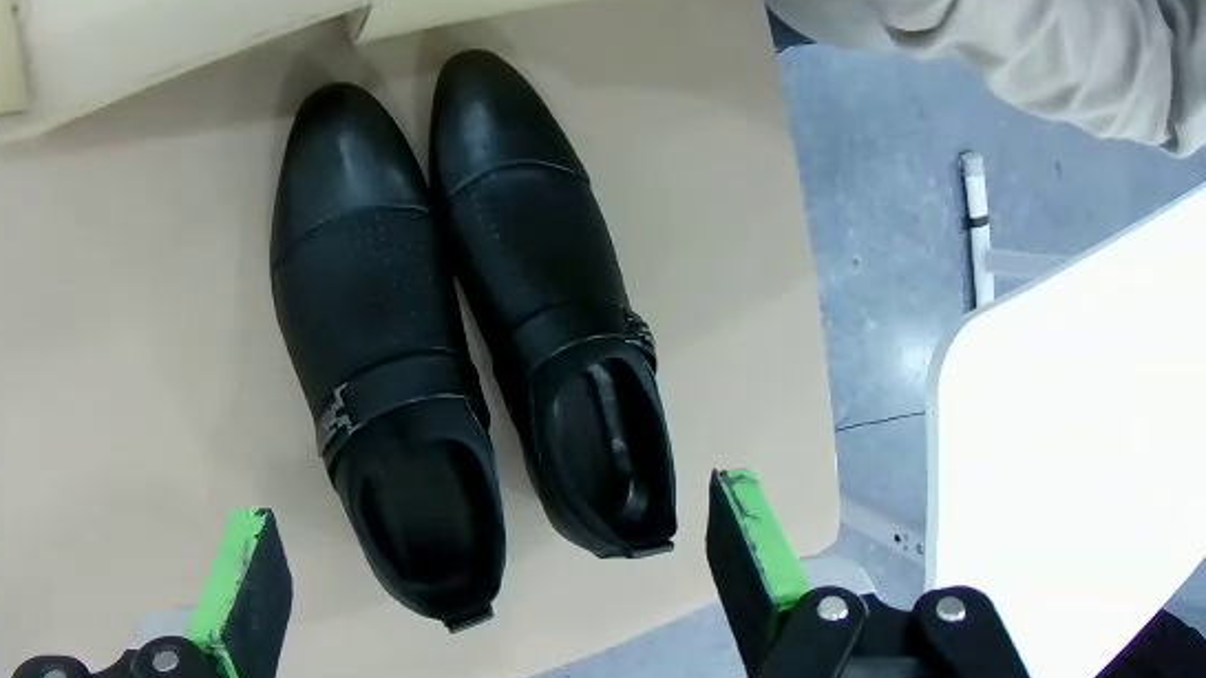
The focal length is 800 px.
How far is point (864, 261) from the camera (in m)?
1.580
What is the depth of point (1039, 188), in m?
1.722
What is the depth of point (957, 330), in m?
0.545
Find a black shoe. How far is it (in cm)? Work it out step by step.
Pixel: (363, 290)
Edges: (310, 98), (454, 629)
Size in pixels = sqrt((454 - 310)**2 + (629 - 98)**2) = 550 px
Real size ~ 26.6 cm
Distance from the camera = focal length * real size / size in pixels = 800 * 26.6 / 550 = 38.7 cm
